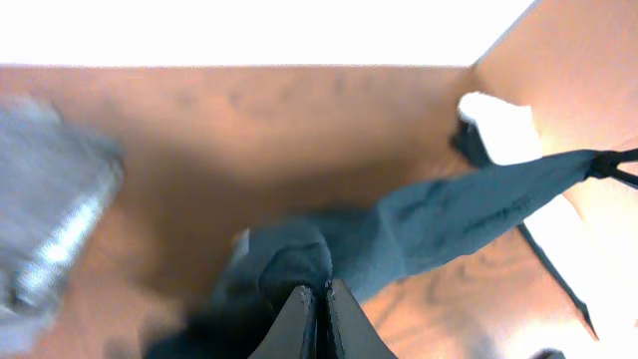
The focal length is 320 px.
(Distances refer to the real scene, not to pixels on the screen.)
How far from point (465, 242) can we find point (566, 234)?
57.1 cm

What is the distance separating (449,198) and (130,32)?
55.0 centimetres

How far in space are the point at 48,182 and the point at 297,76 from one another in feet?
1.584

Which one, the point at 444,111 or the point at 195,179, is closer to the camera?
the point at 195,179

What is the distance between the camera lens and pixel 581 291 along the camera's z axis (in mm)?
701

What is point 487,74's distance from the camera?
39.02 inches

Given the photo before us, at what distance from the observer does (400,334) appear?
515 mm

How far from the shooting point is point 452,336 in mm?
548

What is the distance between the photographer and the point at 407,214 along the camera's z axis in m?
0.353

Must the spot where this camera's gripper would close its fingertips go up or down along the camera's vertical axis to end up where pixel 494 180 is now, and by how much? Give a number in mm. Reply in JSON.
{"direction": "up", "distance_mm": 33}

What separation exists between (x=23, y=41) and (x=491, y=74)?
1.090 m

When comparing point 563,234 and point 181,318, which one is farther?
point 563,234

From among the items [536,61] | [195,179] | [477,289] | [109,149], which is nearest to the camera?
[109,149]

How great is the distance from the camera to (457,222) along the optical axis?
1.211ft

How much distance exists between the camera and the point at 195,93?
58.4 centimetres

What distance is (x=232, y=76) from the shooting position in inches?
25.02

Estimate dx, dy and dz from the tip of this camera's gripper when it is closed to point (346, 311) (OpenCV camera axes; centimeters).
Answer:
(0.6, -0.5, -2.5)

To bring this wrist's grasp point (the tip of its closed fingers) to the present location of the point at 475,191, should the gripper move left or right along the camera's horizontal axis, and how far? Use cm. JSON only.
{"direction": "right", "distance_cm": 17.9}

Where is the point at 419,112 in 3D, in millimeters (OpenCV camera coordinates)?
(242, -169, 806)

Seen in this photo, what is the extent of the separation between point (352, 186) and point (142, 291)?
378 millimetres

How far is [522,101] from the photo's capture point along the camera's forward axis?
90.9 cm

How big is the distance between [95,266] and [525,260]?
2.602ft

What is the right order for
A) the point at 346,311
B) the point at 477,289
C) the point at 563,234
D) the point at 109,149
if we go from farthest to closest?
the point at 563,234
the point at 477,289
the point at 109,149
the point at 346,311

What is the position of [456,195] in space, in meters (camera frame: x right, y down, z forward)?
(0.155, 0.018, 0.372)

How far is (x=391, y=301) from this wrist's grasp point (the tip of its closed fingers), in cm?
48.6

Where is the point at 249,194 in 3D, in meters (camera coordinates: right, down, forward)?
(-0.118, 0.024, 0.531)
